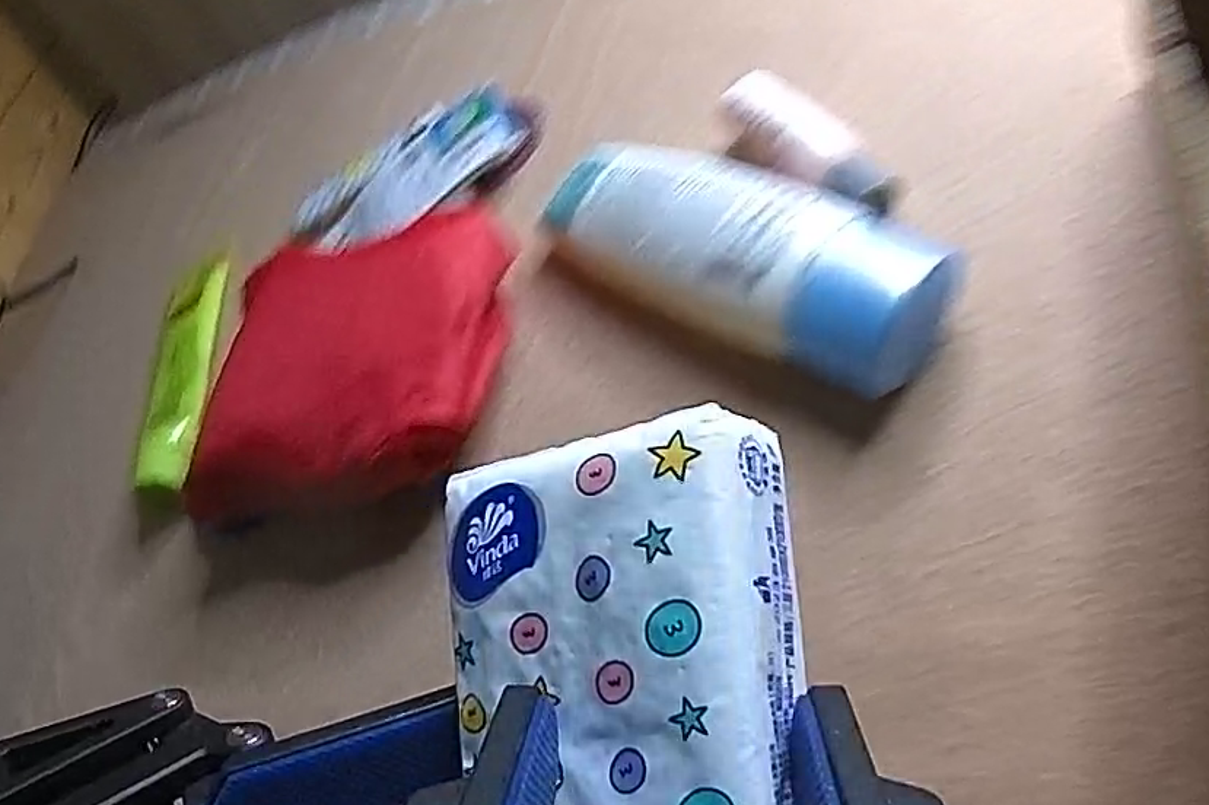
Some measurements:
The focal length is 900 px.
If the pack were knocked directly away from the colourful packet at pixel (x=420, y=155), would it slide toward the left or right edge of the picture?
right
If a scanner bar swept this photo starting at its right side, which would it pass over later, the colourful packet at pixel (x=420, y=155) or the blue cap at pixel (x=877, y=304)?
the colourful packet
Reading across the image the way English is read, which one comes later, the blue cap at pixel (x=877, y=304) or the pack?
the blue cap
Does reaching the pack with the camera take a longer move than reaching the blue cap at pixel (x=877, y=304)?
no
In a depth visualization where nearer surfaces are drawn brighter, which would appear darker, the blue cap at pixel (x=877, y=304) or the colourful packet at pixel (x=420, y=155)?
the colourful packet
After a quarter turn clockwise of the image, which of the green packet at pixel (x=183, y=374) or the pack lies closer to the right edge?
the green packet
